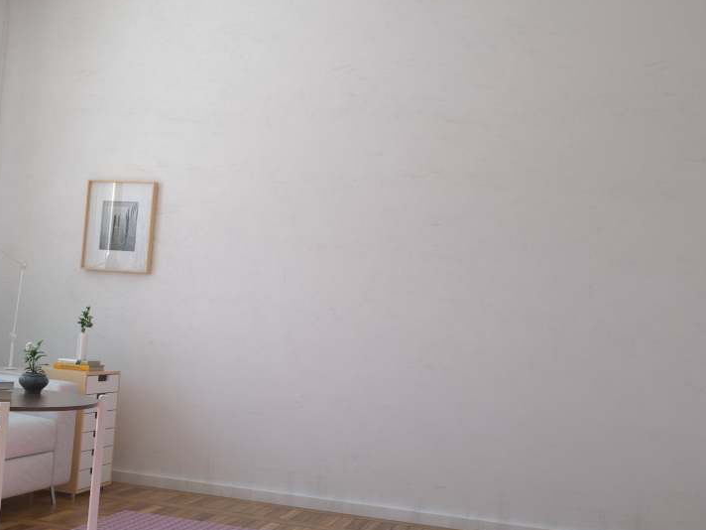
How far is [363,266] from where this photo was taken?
4.69 m

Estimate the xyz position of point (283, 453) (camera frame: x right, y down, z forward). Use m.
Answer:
(-0.38, 1.01, 4.71)

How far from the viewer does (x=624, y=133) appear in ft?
14.5

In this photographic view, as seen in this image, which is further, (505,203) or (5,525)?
(505,203)

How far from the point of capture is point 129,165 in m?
5.10

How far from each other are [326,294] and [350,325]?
0.21m

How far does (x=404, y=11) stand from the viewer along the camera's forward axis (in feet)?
15.6

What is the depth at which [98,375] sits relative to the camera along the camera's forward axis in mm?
4741

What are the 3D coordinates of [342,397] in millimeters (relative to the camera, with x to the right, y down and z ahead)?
(-56, 704, 4658)

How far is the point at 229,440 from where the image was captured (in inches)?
189

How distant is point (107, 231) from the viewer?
199 inches

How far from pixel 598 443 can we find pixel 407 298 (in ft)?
3.90

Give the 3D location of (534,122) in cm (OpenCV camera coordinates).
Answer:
(93, -72, 454)

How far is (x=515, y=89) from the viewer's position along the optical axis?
4.58 metres

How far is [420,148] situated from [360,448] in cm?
161

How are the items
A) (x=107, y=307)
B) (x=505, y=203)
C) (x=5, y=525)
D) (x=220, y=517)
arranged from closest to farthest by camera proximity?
1. (x=5, y=525)
2. (x=220, y=517)
3. (x=505, y=203)
4. (x=107, y=307)

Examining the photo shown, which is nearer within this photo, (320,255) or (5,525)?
(5,525)

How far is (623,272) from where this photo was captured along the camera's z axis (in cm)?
437

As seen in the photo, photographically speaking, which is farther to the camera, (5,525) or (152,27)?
(152,27)

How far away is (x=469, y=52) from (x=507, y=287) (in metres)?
1.25

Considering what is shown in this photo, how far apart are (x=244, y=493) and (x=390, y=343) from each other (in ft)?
3.75

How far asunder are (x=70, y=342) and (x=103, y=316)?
264mm

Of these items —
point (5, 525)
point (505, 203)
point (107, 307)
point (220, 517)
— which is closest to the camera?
point (5, 525)
